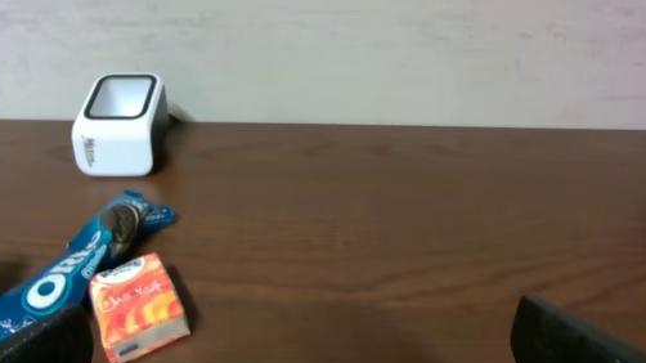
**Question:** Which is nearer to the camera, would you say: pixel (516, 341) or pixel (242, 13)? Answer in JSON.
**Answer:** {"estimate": "pixel (516, 341)"}

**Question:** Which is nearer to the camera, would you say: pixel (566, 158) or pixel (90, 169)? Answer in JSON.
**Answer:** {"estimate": "pixel (90, 169)"}

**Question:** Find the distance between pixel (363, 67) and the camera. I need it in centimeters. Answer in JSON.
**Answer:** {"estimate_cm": 57.1}

